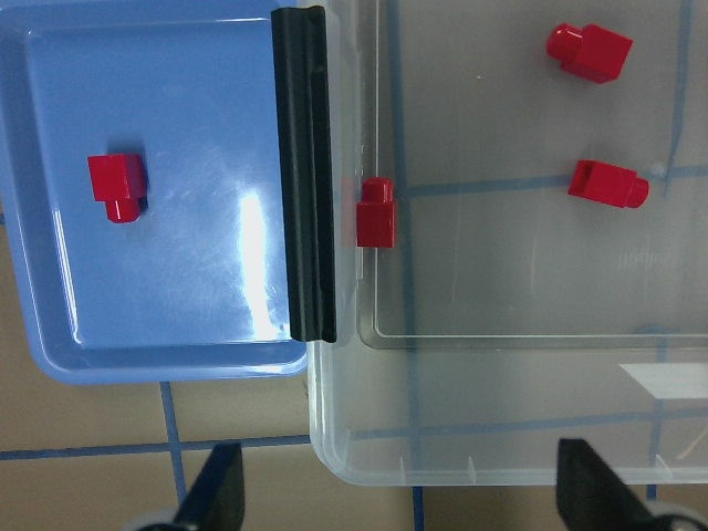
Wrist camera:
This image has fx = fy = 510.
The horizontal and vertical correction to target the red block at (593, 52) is 0.172m to the right and 0.199m up.
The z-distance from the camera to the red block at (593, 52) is 0.398m.
